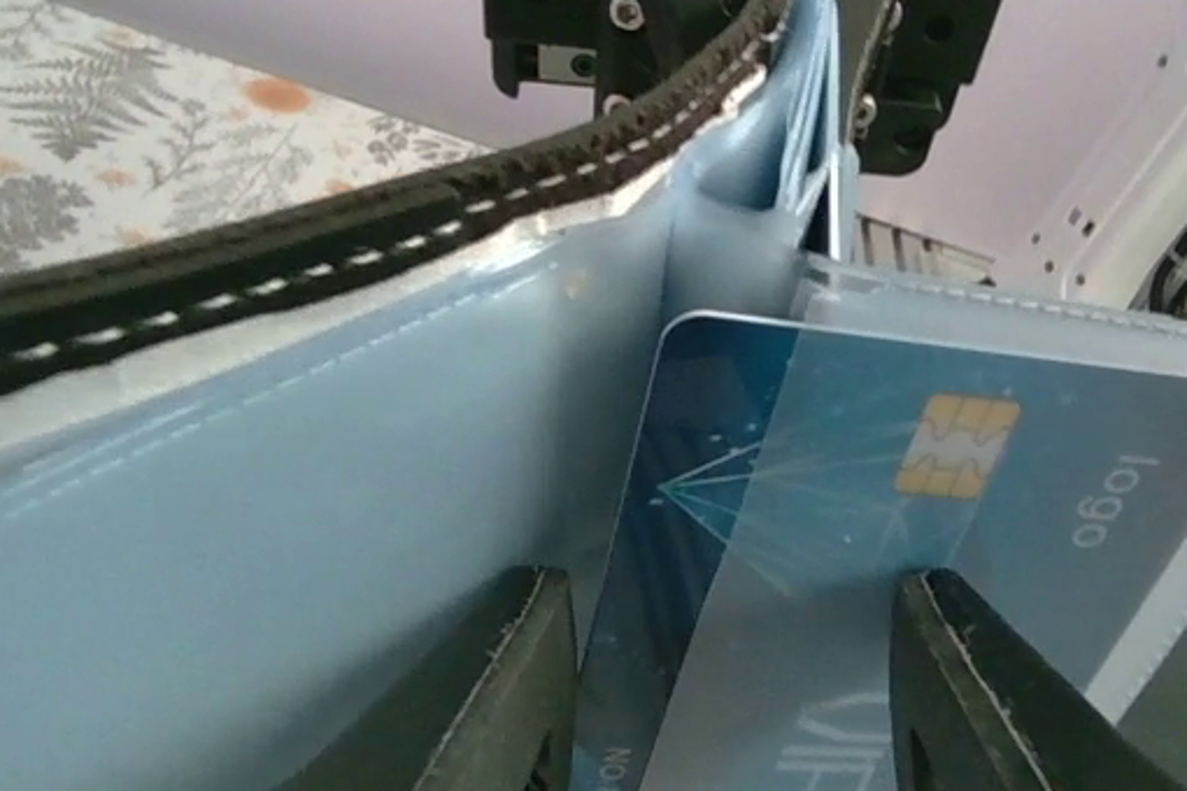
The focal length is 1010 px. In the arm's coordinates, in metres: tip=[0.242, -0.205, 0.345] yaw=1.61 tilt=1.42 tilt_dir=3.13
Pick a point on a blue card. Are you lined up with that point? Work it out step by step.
Blue card: at (936, 475)
Where the gripper would land if lowered vertically: (735, 626)
Offset right in the picture ~ 0.012 m
Offset up in the picture ~ 0.005 m
Picture right, in the arm's axes = (cos(yaw), sin(yaw)) = (cos(1.61), sin(1.61)) = (-0.039, 0.999)
Picture up, in the arm's axes = (-sin(yaw), cos(yaw)) = (-0.999, -0.039)
Move = offset right * picture right + offset up * picture up = 0.012 * (-0.039, 0.999) + 0.005 * (-0.999, -0.039) = (-0.005, 0.012) m
Goal = tip + move = (0.242, -0.205) + (-0.005, 0.012) = (0.237, -0.193) m
Length of the move = sqrt((-0.005)**2 + 0.012**2) = 0.013 m
Lined up (within 0.02 m)? 0.013 < 0.02, so yes
